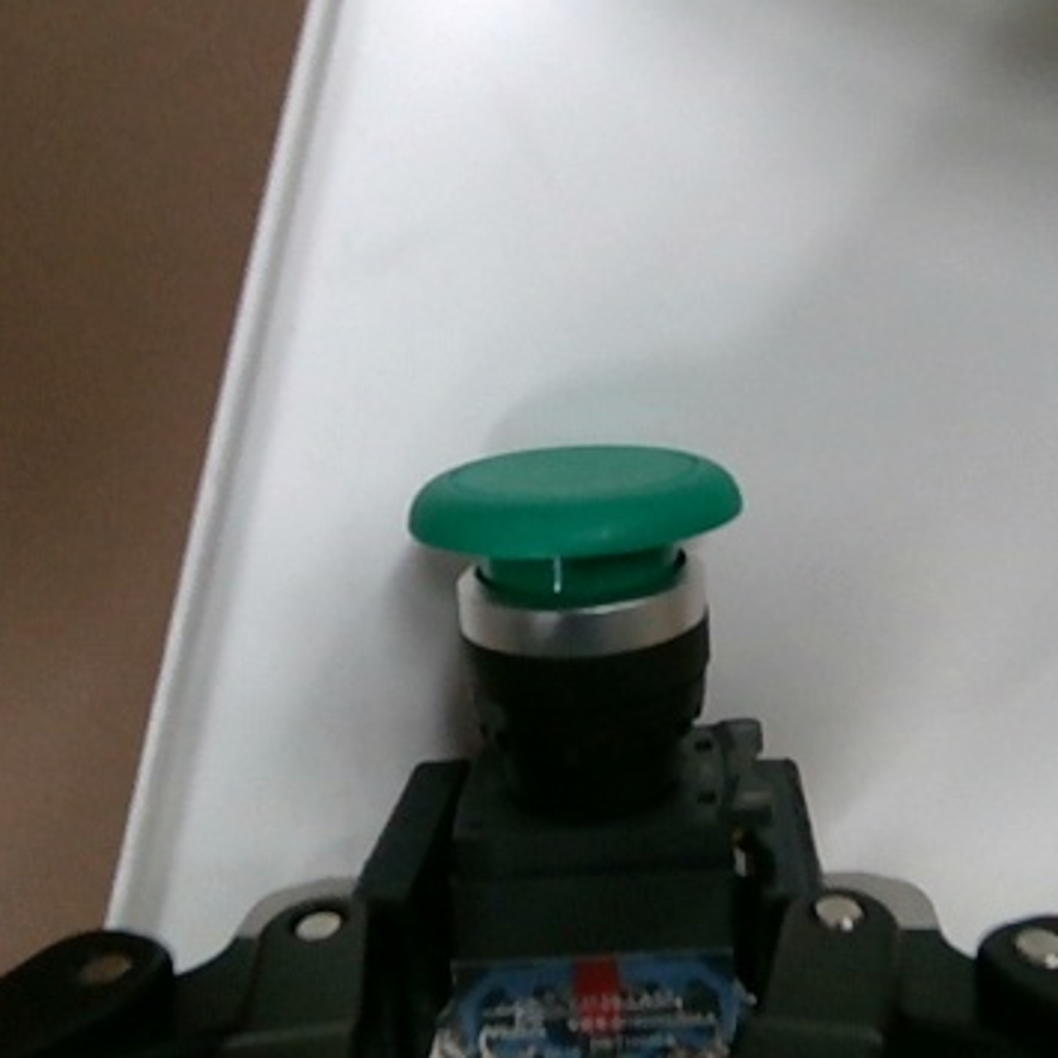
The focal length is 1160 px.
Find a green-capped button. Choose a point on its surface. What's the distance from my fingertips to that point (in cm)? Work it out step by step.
Where the fingertips would meet: at (604, 824), depth ≈ 16.4 cm
Green-capped button: at (576, 526), depth ≈ 12.7 cm
Forward = object depth - fingertip depth = 12.7 - 16.4 = -3.7 cm
Right of the fingertips ≈ -0.1 cm
Down from the fingertips ≈ -4.6 cm
Distance = √(forward² + right² + down²) = √((-3.7)² + (-0.1)² + (-4.6)²) = 5.9 cm
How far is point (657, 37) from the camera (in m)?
0.155
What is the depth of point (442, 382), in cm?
15.7
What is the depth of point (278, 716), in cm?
15.9
